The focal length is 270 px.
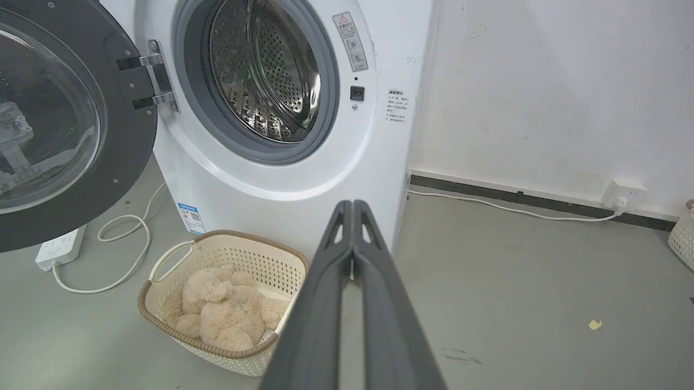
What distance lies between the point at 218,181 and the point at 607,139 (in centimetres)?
111.2

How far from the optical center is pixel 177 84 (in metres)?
0.538

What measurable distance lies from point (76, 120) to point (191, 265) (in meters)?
0.350

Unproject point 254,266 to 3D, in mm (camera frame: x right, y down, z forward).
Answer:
(-224, 184, 654)

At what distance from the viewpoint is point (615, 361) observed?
0.531m

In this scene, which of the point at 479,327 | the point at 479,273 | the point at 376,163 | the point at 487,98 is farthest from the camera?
the point at 487,98

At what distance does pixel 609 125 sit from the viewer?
2.495 feet

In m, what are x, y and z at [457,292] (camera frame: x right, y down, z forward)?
(0.288, 0.262, 0.684)

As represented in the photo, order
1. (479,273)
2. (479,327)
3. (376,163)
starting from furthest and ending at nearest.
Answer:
(479,273) → (479,327) → (376,163)

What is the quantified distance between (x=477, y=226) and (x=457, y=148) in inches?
11.04

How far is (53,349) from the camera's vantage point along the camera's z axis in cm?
53.9

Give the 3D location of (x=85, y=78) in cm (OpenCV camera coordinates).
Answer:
(-43.2, -18.7, 42.3)

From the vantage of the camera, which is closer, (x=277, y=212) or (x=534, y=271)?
(x=277, y=212)

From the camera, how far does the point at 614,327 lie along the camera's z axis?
591 millimetres

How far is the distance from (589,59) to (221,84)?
0.956 metres

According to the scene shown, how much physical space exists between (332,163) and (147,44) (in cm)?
43.0

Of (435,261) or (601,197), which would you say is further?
(601,197)

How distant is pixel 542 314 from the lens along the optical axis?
0.627 meters

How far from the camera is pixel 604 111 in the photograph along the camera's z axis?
2.446 ft

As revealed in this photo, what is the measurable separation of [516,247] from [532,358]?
34.4cm

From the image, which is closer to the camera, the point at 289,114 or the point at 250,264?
the point at 250,264

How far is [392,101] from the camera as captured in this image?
1.306 feet

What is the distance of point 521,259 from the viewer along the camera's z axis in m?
0.773
